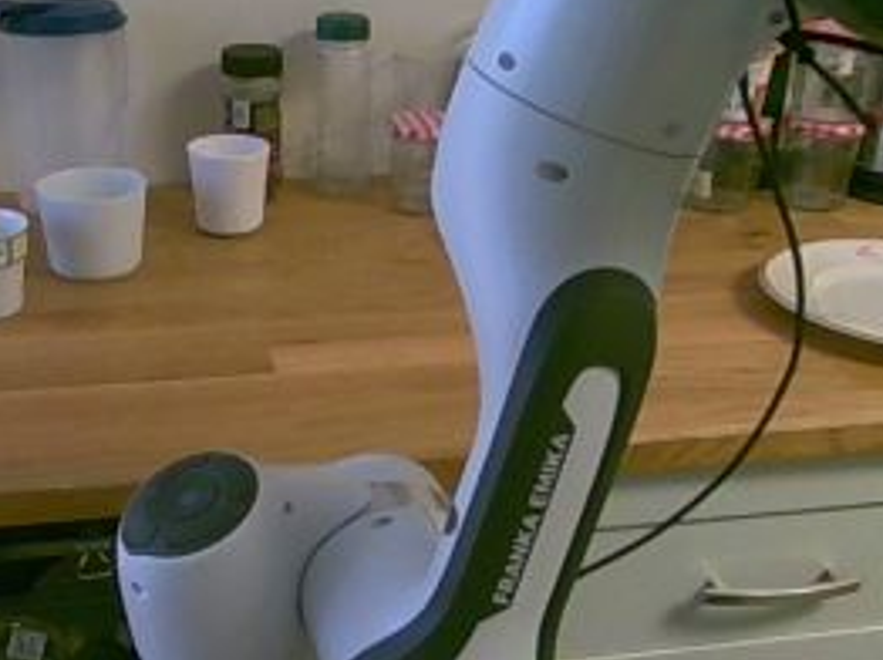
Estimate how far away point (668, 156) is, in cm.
55.4
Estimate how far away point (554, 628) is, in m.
0.589
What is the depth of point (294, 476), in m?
0.656
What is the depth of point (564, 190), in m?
0.547
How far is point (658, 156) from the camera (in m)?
0.551
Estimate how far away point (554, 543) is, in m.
0.571
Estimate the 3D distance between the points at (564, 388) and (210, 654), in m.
0.215
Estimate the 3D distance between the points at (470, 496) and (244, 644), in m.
0.140
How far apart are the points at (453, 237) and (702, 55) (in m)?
0.126
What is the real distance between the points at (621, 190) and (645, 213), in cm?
1.7
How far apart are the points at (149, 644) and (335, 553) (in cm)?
9.9
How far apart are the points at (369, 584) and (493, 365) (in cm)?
12.5
